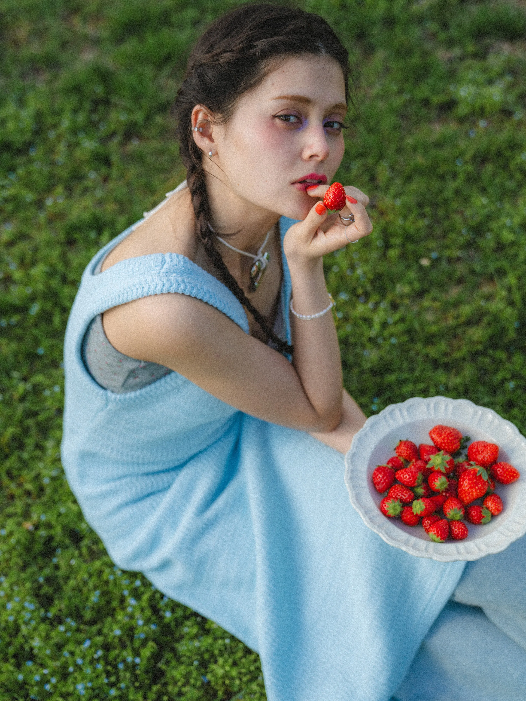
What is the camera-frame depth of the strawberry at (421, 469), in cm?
132.0
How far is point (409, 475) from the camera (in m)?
1.304
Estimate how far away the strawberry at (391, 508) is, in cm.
128.2
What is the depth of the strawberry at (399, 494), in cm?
129.1
